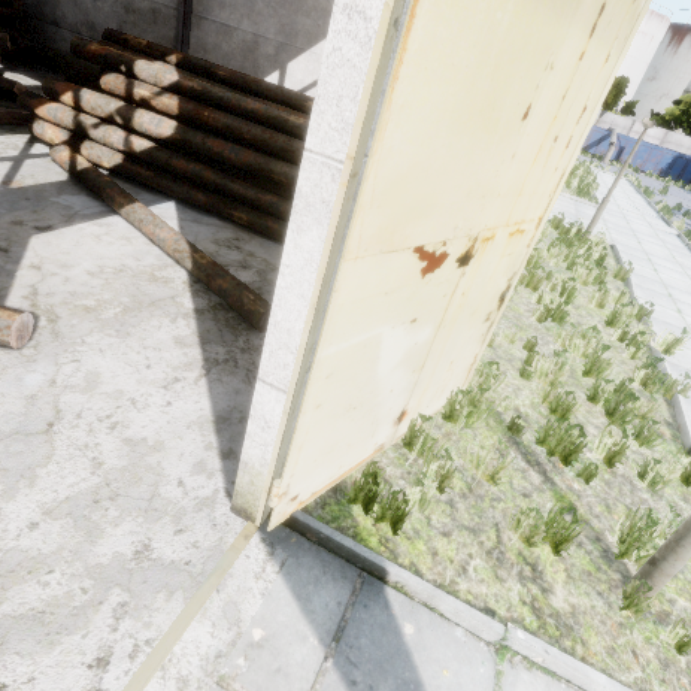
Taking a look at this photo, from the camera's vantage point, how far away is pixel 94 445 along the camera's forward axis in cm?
359

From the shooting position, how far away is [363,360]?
298cm

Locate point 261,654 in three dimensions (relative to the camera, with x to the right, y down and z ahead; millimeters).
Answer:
(-471, 1743, 2855)

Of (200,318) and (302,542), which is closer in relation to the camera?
(302,542)

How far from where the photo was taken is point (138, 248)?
615 centimetres

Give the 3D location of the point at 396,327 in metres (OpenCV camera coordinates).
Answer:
(0.33, -0.12, 3.07)

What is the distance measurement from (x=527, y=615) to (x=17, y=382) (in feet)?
13.8

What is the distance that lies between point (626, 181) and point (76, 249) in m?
33.9

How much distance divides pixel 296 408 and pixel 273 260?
4.33 meters

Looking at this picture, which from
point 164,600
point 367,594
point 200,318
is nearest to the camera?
point 164,600

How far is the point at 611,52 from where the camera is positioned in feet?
10.5

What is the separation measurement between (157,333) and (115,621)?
2.73m

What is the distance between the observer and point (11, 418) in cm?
360

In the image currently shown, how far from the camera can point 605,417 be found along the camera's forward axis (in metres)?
5.83

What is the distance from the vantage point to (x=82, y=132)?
778 cm

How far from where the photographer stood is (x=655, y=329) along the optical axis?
8.80 m

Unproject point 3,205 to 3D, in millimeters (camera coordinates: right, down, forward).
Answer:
(-4423, -1834, 6198)

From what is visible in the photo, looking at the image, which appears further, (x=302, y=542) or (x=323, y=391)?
(x=302, y=542)

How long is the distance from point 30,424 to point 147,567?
1475 millimetres

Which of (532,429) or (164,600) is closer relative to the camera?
(164,600)

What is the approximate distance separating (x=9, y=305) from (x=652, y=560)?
5.94 m

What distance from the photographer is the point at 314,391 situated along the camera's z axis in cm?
274

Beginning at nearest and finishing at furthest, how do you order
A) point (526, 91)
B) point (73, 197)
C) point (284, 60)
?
point (526, 91), point (73, 197), point (284, 60)
